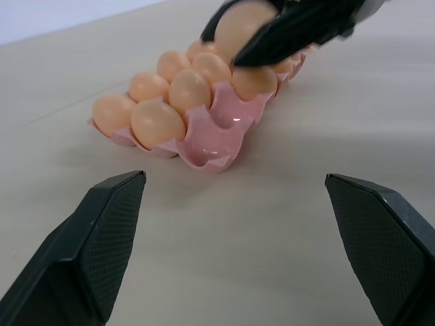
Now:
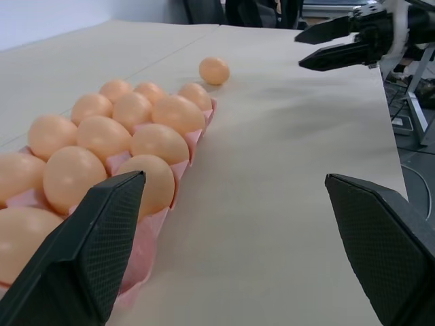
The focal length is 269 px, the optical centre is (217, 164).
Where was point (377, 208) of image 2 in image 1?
on the gripper
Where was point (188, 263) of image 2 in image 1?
[269, 179]
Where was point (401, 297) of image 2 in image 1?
on the gripper
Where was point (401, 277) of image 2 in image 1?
on the gripper
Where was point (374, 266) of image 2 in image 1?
on the gripper
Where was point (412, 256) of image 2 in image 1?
on the gripper
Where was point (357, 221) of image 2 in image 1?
on the gripper
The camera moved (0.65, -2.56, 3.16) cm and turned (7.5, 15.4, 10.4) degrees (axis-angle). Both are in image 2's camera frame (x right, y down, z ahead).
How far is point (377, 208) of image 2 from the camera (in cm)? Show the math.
In image 1: it moves with the camera, so can't triangulate
Depth ~ 7.0 cm
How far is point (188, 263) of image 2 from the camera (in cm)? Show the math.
In image 1: (269, 179)
Lens distortion: small
Corrected for the turn = (269, 179) rotated by (-7.5, -15.4, -10.4) degrees = (202, 211)
Disparity in y = 211 - 263 = -52 px
Pixels from centre = 211 - 164 = 47 px
Depth = (focal length * move down - pixels from centre * move ahead) / disparity = (269 * (-2.56) - 47 * 3.16) / (-52) = (-688.64 - 148.52) / (-52) = -837.16 / (-52) = 16.1 cm
